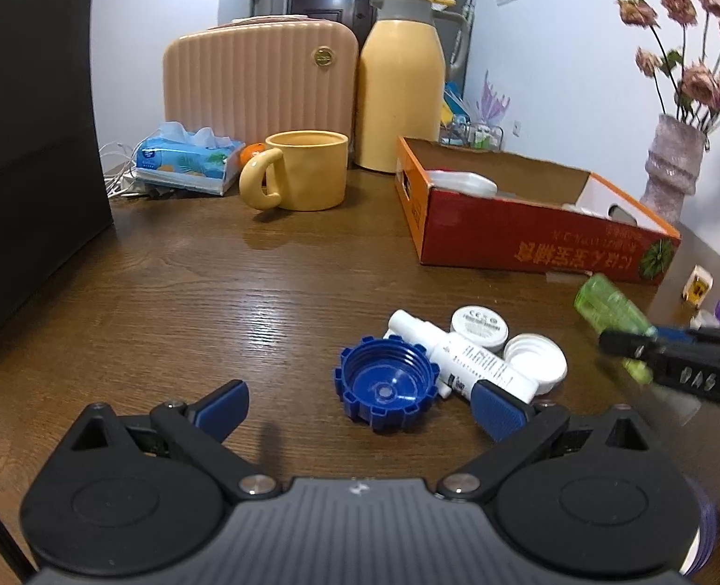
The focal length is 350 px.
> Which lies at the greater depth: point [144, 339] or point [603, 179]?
point [603, 179]
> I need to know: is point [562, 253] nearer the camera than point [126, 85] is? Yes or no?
yes
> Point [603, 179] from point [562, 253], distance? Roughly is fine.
27cm
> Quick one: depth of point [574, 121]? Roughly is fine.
115cm
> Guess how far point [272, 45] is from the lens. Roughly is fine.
40cm
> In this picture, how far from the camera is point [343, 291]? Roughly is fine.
27cm
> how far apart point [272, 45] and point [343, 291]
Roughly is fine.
39cm
